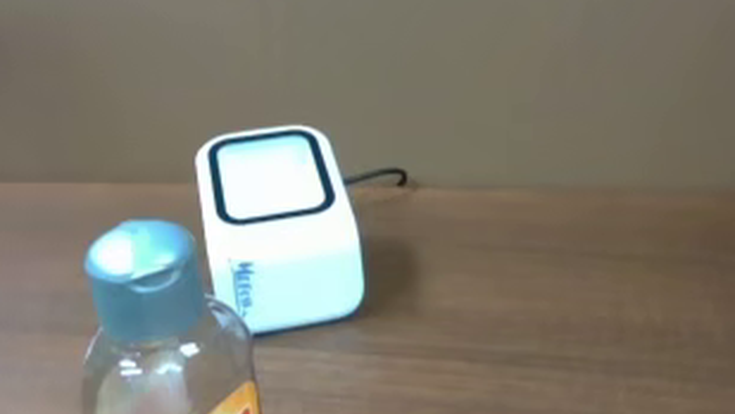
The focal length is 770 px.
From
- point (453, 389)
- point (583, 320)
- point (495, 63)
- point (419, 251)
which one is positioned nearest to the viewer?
point (453, 389)

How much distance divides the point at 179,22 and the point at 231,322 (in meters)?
0.431

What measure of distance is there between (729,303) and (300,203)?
0.864ft

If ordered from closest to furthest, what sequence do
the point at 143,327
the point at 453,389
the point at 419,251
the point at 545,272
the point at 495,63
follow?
the point at 143,327, the point at 453,389, the point at 545,272, the point at 419,251, the point at 495,63

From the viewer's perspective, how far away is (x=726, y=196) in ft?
1.918

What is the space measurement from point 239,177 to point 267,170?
0.062ft

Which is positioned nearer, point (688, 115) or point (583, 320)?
point (583, 320)

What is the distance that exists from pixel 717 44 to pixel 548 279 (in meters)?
0.217

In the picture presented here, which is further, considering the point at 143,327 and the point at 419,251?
the point at 419,251

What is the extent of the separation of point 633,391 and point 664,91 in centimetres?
26.7

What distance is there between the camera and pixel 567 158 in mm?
610

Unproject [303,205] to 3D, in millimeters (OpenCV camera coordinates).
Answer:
(-39, -1, 473)

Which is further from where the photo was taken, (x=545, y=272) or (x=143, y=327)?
(x=545, y=272)

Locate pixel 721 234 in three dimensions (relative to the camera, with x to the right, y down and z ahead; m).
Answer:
(0.248, 0.019, 0.536)

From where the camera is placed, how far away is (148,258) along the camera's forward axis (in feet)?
0.710

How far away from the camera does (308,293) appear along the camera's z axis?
0.459 meters

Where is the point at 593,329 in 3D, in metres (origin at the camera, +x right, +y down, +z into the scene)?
(0.130, 0.071, 0.444)

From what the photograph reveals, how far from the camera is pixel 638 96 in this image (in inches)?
22.69

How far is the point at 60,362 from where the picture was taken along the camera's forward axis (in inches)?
17.83

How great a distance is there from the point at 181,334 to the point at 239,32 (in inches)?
16.92

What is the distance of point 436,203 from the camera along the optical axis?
612mm

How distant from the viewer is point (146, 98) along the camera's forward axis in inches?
25.98

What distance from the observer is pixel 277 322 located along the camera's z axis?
0.460 meters
